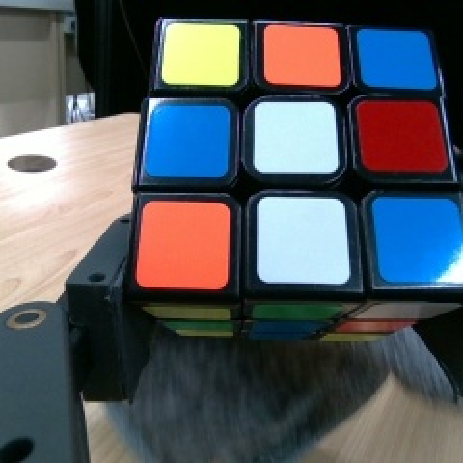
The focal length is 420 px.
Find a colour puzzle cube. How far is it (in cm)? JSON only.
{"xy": [299, 226], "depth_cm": 7.0}
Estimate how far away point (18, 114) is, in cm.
165.9
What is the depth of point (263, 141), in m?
0.076
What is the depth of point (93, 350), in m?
0.074
